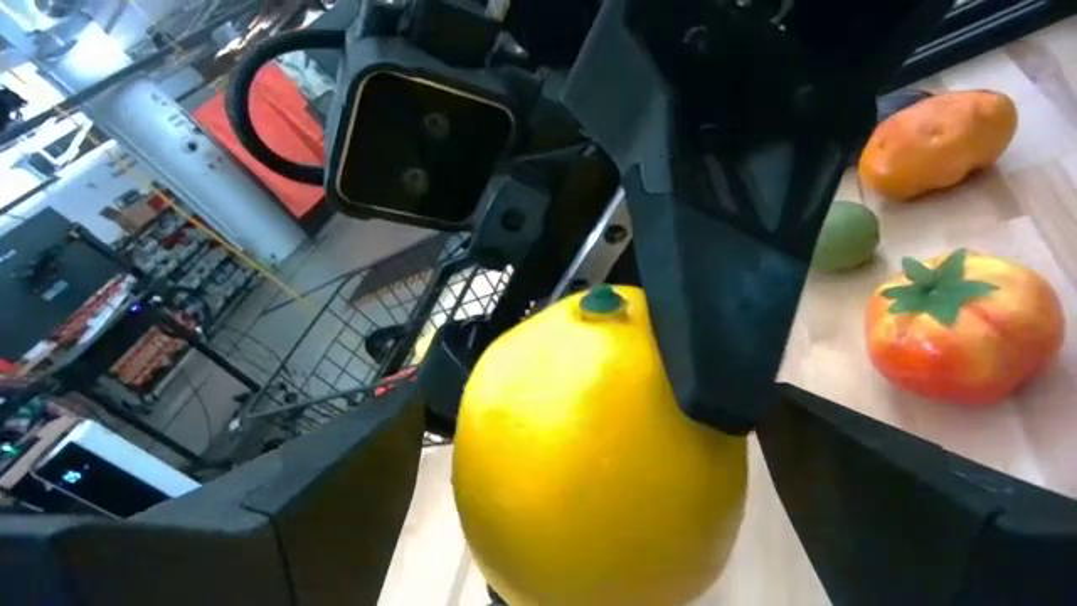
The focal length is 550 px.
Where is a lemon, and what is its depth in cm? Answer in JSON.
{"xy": [588, 440], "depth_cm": 7.6}
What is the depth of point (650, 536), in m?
0.077
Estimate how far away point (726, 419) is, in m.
0.070
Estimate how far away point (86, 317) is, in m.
2.631
